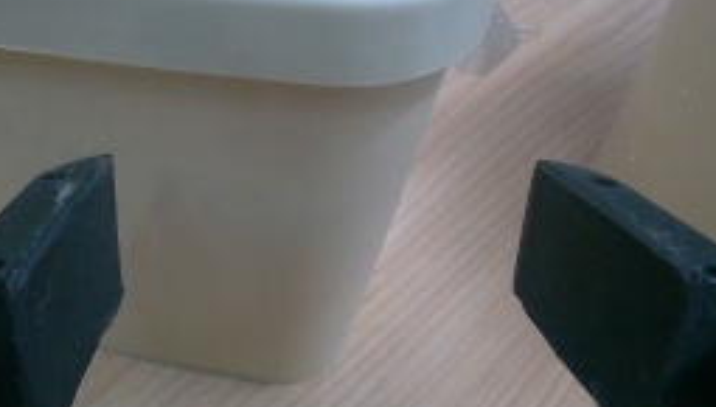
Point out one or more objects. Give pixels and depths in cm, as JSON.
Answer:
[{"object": "empty cream container", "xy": [133, 124], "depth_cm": 11.4}]

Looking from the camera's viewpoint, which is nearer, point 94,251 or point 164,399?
point 94,251

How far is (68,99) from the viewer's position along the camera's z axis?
0.111 meters

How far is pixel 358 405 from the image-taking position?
0.667 feet

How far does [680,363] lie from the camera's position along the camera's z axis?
7.9cm

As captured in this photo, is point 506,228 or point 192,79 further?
point 506,228

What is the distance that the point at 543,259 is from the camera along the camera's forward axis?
0.335 feet

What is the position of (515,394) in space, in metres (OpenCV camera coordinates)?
(0.051, 0.063, 0.216)

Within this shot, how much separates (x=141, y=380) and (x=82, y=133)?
4.24 inches

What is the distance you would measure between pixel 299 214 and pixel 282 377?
0.279 ft

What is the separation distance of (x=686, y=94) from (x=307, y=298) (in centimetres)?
14.7

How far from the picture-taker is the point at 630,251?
8.4 centimetres

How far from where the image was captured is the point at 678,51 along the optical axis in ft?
0.726

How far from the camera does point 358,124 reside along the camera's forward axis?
0.115 meters

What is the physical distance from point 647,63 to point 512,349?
0.117 m

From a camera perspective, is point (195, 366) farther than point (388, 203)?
Yes

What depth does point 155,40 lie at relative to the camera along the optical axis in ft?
0.308

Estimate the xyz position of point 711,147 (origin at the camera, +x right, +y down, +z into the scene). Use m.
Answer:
(0.112, -0.018, 0.214)
